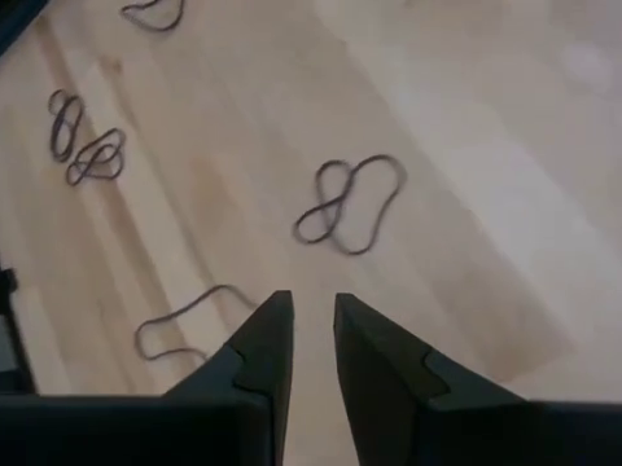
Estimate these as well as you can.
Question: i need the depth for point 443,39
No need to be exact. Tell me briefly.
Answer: The camera's distance to point 443,39 comes out to 12 inches.

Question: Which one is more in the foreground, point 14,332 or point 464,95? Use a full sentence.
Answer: Comparing how far point 14,332 and point 464,95 are from the camera, the nearer is point 464,95.

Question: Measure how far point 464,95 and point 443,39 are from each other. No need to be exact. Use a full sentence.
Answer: The actual distance between point 464,95 and point 443,39 is close to 2 inches.

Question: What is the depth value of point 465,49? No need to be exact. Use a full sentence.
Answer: From the look of it, point 465,49 is 11 inches from the camera.

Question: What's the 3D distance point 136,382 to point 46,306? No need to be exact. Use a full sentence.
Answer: The real-world distance between point 136,382 and point 46,306 is approximately 5 inches.

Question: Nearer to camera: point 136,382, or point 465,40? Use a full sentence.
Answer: Out of point 136,382 and point 465,40, closest to the camera is point 465,40.

